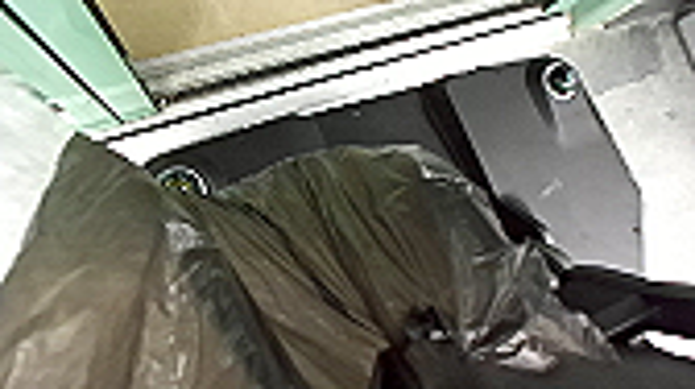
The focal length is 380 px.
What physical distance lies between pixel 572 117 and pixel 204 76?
24.89 inches

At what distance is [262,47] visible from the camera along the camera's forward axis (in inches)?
29.50

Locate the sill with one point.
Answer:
(341, 93)

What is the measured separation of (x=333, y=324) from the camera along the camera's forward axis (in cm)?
12.9

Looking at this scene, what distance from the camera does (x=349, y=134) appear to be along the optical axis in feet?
1.639

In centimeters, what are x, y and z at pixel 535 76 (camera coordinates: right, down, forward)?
(27.7, -17.4, 55.4)

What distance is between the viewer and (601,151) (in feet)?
1.810

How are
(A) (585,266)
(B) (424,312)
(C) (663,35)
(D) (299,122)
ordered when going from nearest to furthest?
(B) (424,312)
(A) (585,266)
(D) (299,122)
(C) (663,35)

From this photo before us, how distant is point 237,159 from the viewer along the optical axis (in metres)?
0.436

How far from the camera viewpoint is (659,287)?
265mm

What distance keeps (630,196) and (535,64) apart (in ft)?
0.779

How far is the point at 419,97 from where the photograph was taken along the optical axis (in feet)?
1.777

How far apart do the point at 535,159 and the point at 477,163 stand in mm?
90

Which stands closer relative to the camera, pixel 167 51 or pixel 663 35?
pixel 167 51

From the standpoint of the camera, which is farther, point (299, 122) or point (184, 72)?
point (184, 72)

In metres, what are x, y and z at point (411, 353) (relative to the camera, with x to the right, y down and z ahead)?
(0.018, 0.046, 0.107)

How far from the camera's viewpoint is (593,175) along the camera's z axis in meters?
0.538

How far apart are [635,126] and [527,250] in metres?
1.087
